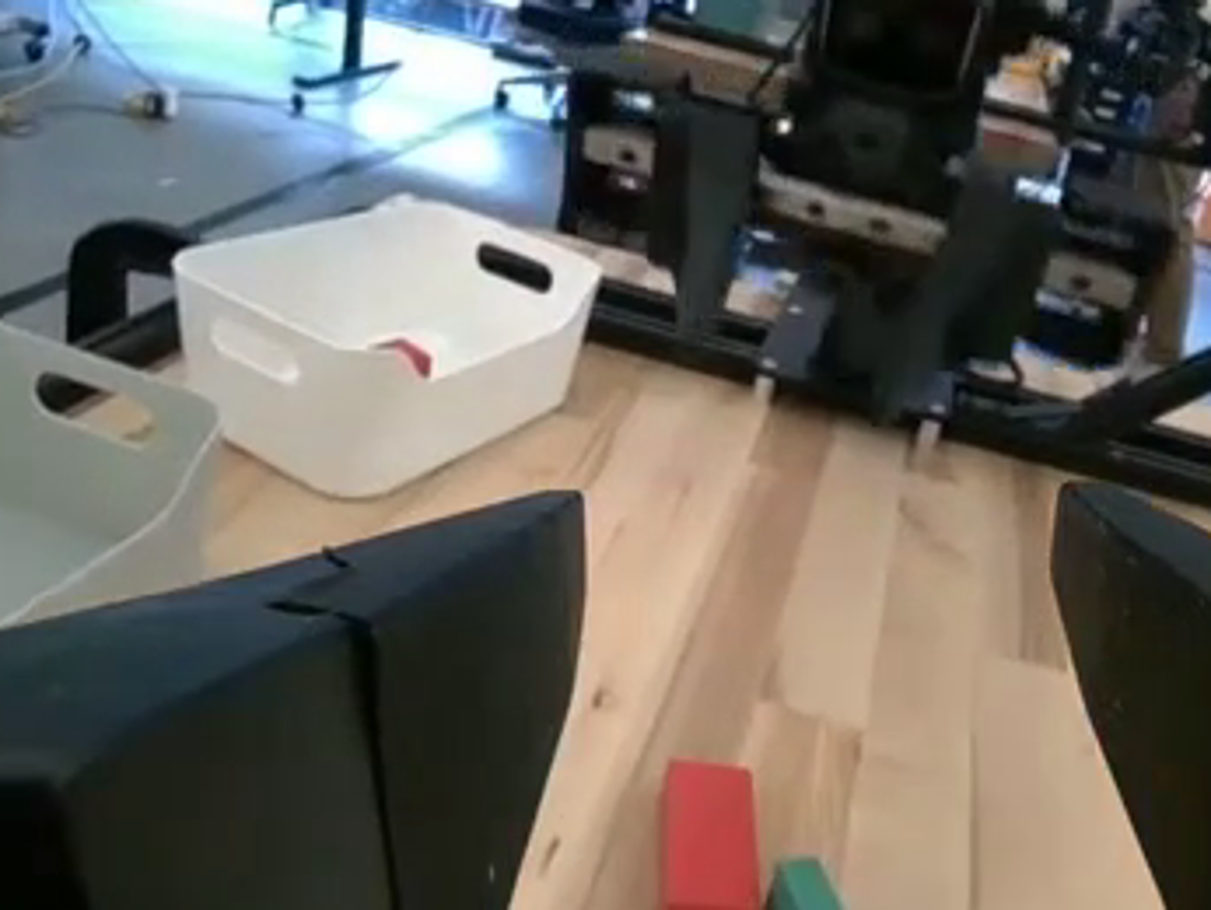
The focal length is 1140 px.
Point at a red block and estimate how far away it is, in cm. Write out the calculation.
Position in the image: (715, 894)
Edge pixels: (663, 852), (757, 852)
Size in the image = 757 - 663 = 94 px
Physical size: about 3.1 cm
Depth = focal length * physical size / size in the image = 1140 * 3.1 / 94 = 37.6 cm
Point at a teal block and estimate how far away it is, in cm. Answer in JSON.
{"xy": [792, 908], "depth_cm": 34.1}
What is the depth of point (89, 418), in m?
0.52
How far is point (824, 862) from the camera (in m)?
0.39
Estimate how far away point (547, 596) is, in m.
0.09
